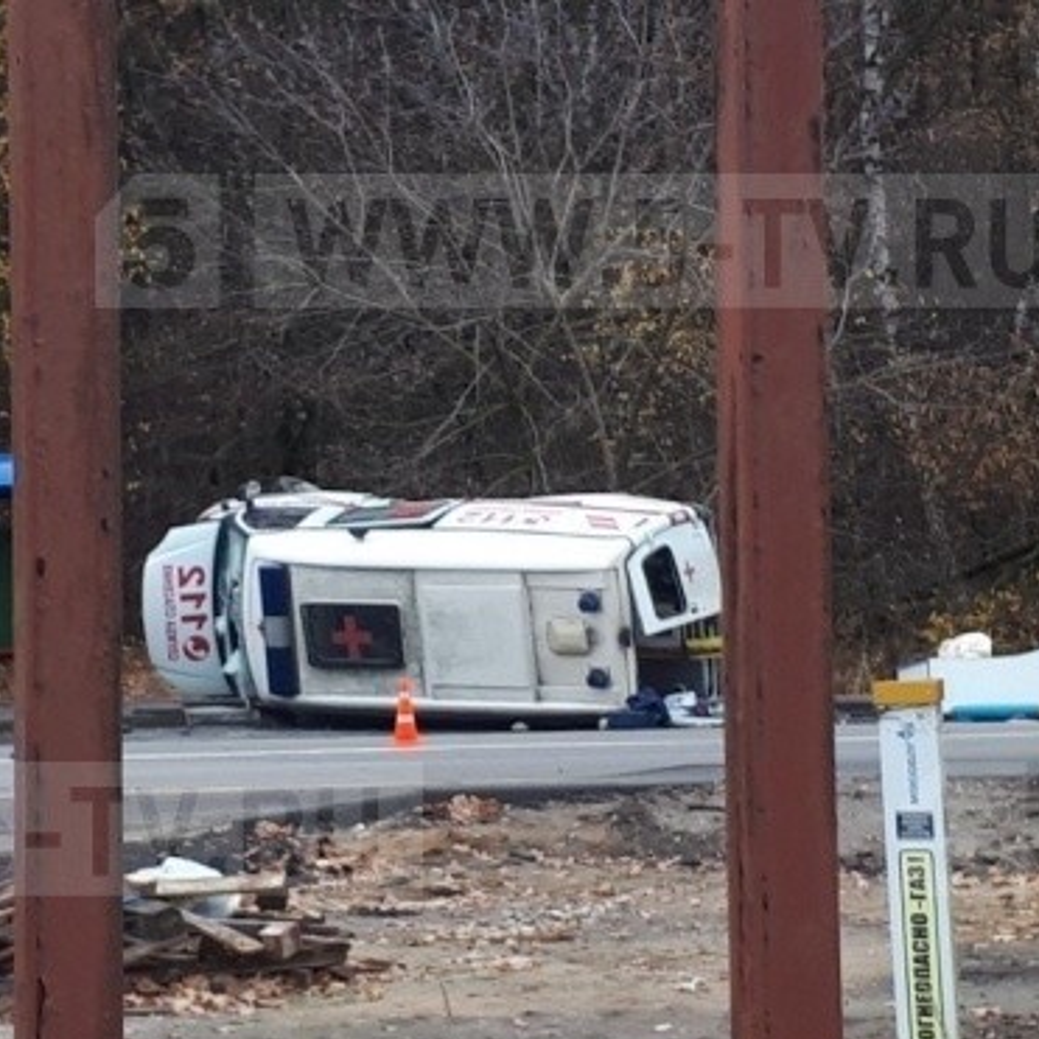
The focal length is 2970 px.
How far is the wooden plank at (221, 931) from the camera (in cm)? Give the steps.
Edge pixels: (178, 908), (261, 952)
Physical span ≈ 39.1 cm
Span in the image = sqrt((261 - 178)^2 + (952 - 908)^2) = 94 px
Distance = focal length * physical span / span in the image = 2970 * 39.1 / 94 = 1235.4 cm
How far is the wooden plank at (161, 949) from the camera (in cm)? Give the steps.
Edge pixels: (121, 960), (190, 937)
Physical span ≈ 29.9 cm
Span in the image = sqrt((190 - 121)^2 + (960 - 937)^2) = 73 px
Distance = focal length * physical span / span in the image = 2970 * 29.9 / 73 = 1216.5 cm
